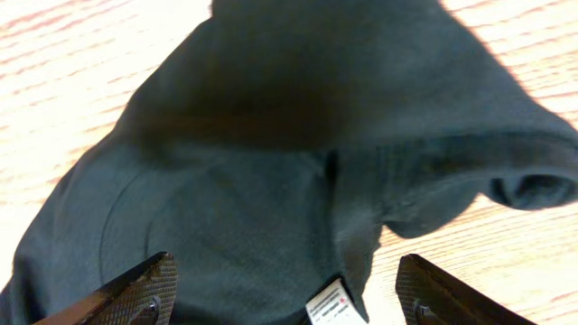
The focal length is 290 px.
the dark cloth @ <330, 117> distance from lens: 163 mm
the small pale label @ <331, 311> left/right from fingers: 31 mm to the right
side shift to align with the dark cloth @ <330, 117>: 24 mm to the right
Cam view up-or-down from the tool axis for the dark cloth @ <330, 117>: up
